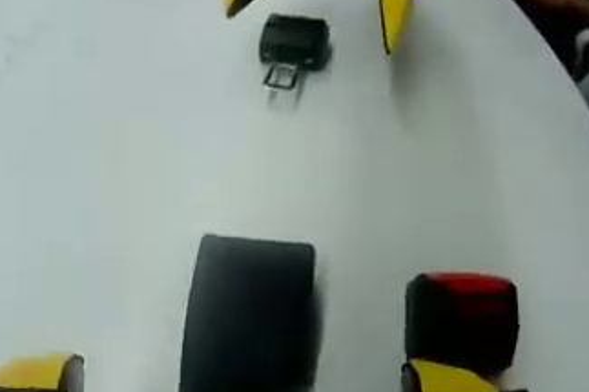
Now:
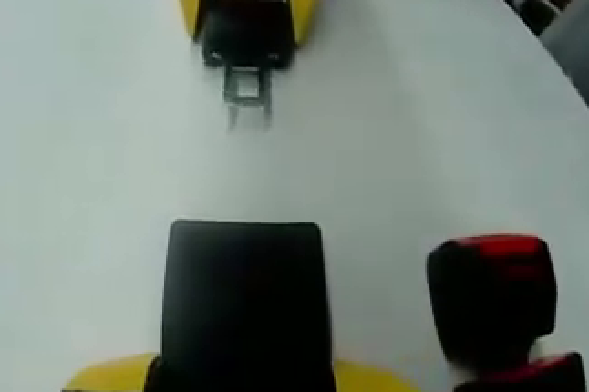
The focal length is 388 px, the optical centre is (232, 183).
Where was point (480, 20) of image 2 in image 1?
[519, 64]
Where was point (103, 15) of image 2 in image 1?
[175, 42]
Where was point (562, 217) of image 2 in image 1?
[561, 257]
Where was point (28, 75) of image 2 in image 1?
[107, 90]
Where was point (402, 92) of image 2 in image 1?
[424, 130]
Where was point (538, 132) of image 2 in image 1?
[554, 175]
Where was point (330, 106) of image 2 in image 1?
[357, 139]
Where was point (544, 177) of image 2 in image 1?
[550, 218]
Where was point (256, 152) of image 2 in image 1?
[286, 173]
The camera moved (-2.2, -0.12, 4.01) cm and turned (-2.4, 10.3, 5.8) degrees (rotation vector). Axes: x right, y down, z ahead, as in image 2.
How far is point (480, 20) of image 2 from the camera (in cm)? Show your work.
In image 1: (519, 64)
Lens distortion: too large to triangulate
Depth: about 28.0 cm
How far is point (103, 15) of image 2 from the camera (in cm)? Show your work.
In image 1: (175, 42)
Lens distortion: too large to triangulate
Depth: about 25.9 cm
